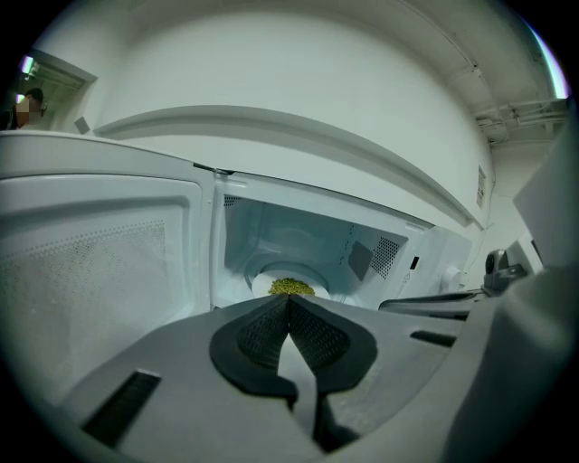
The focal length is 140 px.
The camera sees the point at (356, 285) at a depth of 11 inches.
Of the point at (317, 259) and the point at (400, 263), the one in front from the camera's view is the point at (400, 263).
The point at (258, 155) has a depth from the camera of 6 inches.
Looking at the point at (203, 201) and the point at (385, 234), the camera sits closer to the point at (203, 201).
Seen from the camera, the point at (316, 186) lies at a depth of 6 inches.
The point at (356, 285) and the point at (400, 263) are 5 inches apart.
